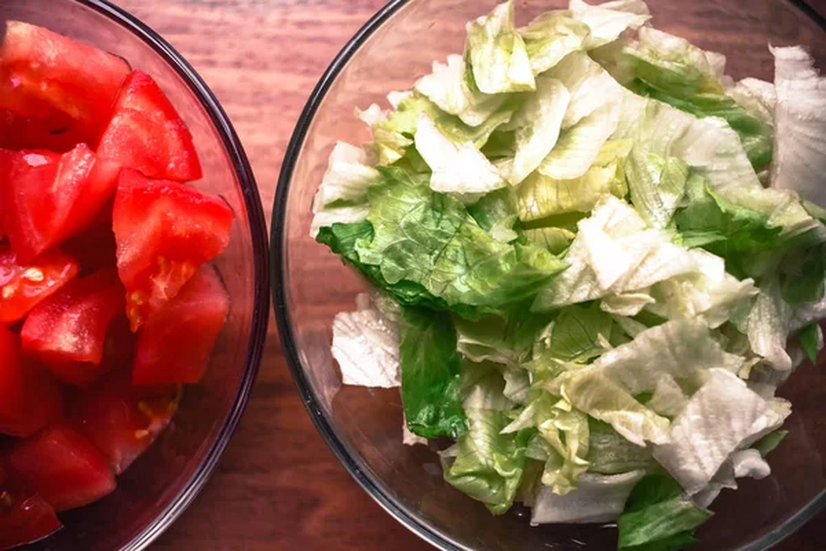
For my lab report, what is the width of the chopped tomato at (x=163, y=238)? No need to be exact. Tell me briefly.
Edge to edge, the chopped tomato at (x=163, y=238) spans 3 cm.

The chopped tomato at (x=163, y=238) — real length? No need to be exact. Tell me briefly.
In real life, the chopped tomato at (x=163, y=238) is about 4 cm long.

What distance is the chopped lettuce at (x=446, y=247) from the camera at? No need to be exact. Tell me briefly.
Looking through the camera, the chopped lettuce at (x=446, y=247) is about 34 cm away.

